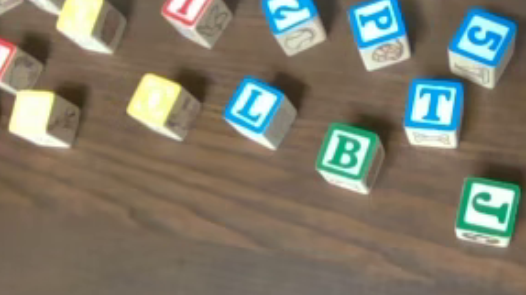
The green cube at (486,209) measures 3.1 centimetres across.
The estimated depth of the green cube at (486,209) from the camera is 31.9 centimetres.
